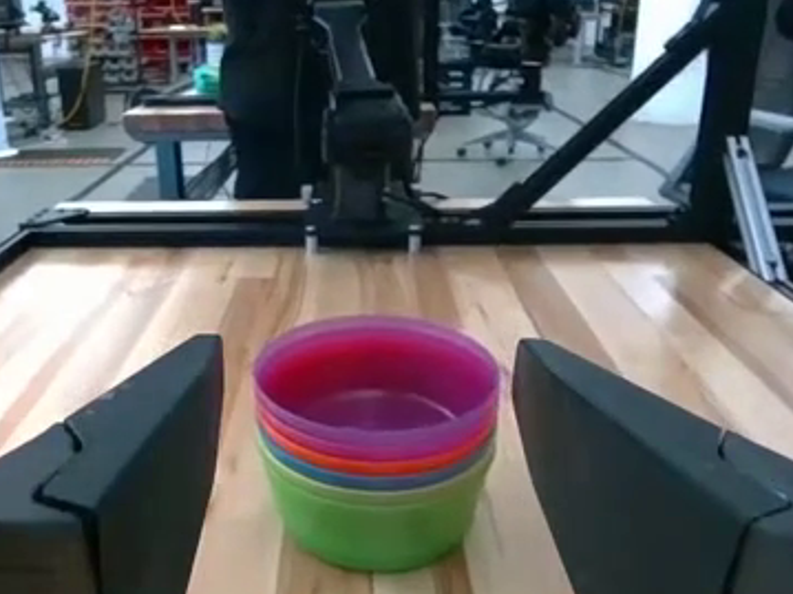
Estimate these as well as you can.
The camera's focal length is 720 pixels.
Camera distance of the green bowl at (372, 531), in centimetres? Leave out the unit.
31.6

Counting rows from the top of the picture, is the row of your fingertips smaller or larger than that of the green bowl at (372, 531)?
Smaller.

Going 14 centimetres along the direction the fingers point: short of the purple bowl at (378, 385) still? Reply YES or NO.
YES.

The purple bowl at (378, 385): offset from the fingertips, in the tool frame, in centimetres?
right 2.4, down 15.2, forward 25.2

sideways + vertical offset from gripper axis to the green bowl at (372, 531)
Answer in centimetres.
right 1.4, down 16.9

